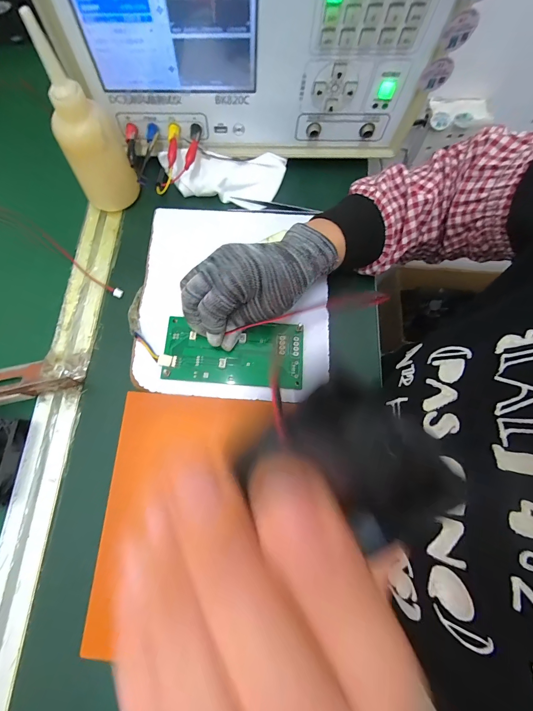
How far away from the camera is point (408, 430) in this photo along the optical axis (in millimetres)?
246

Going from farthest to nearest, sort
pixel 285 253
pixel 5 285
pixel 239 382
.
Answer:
pixel 5 285 → pixel 239 382 → pixel 285 253

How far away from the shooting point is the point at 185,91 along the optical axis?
0.312m

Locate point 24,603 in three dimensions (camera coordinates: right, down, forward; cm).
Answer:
(-20.9, 21.2, 24.4)

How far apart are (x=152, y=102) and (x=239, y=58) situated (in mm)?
101

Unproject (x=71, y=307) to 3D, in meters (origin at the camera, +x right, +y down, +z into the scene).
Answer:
(-0.218, -0.054, 0.320)

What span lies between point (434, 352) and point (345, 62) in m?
0.278

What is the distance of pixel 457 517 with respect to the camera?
7.99 inches

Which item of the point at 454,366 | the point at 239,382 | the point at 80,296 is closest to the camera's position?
the point at 454,366

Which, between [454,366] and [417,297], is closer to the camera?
[454,366]

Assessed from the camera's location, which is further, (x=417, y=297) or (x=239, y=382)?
(x=417, y=297)

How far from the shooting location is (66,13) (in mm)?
249

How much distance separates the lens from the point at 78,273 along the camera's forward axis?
0.327 meters

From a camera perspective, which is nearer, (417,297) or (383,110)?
(383,110)

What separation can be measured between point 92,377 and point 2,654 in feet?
0.771

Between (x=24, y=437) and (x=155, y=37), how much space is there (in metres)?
0.392

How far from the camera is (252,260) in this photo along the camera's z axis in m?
0.241

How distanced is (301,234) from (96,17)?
259 millimetres

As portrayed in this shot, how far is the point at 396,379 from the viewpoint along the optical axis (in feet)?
0.922

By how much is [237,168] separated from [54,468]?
382 millimetres

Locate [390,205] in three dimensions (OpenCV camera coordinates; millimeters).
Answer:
(114, -143, 305)

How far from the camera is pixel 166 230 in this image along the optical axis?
414mm

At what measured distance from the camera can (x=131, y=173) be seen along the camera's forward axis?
0.333 metres
